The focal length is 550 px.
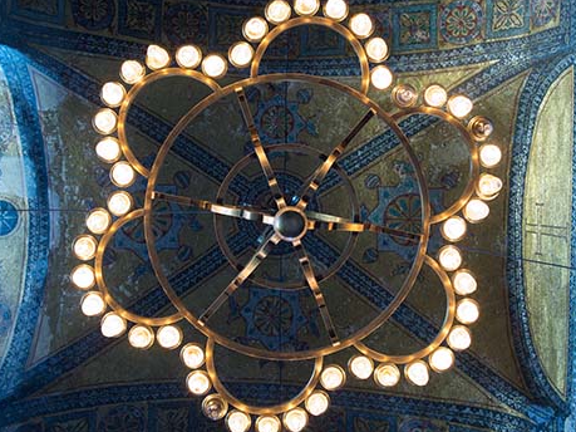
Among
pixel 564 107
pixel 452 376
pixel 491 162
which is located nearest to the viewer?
pixel 491 162

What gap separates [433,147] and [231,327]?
3.45m

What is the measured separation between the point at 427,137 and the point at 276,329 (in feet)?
10.3

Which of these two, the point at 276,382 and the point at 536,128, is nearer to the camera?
the point at 536,128

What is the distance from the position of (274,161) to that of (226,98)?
3.31 ft

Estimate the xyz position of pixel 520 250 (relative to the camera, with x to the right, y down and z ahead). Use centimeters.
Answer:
(272, 40, 650)

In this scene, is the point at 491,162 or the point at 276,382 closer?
the point at 491,162

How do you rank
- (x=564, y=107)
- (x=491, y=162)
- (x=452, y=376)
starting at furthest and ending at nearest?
1. (x=452, y=376)
2. (x=564, y=107)
3. (x=491, y=162)

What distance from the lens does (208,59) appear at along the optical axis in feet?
11.6

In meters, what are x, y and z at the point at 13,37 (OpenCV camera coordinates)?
(-2.77, -1.80, 5.43)

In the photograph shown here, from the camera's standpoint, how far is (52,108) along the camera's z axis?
20.1 feet

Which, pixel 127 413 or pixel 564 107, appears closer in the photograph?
pixel 564 107

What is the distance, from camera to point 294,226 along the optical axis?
3.48 metres

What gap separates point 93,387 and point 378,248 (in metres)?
3.89

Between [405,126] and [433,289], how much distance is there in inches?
81.7

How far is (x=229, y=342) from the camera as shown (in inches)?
140

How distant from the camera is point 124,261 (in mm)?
6833

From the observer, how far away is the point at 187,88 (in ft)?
21.9

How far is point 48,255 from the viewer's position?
21.0 ft

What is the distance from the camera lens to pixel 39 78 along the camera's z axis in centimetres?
589

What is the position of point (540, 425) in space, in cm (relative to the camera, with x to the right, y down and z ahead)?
(267, 221, 593)

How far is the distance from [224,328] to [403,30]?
14.2 feet

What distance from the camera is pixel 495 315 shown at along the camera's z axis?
668cm
